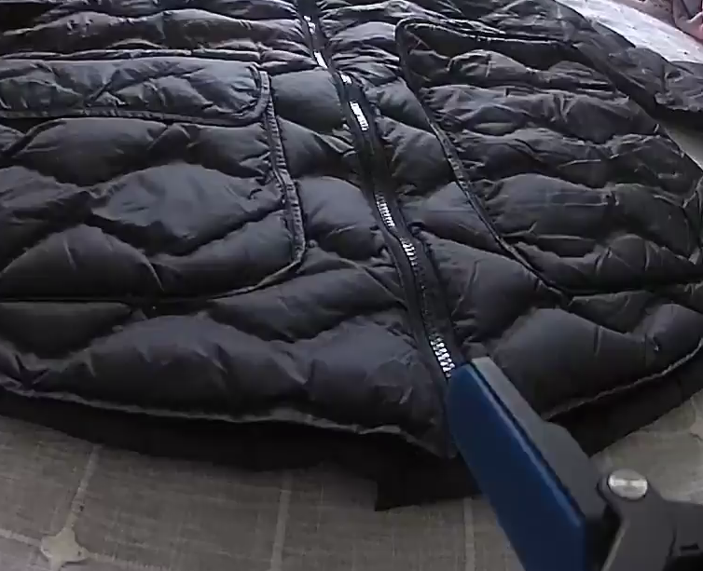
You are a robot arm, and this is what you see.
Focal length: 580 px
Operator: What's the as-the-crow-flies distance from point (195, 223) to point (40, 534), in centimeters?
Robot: 15.6cm
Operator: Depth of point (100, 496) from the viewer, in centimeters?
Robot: 19.5cm
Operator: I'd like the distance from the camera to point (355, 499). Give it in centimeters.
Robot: 22.3cm
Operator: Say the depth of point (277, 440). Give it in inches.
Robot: 9.2in
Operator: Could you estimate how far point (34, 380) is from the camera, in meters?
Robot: 0.202m
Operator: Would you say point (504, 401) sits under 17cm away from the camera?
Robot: Yes
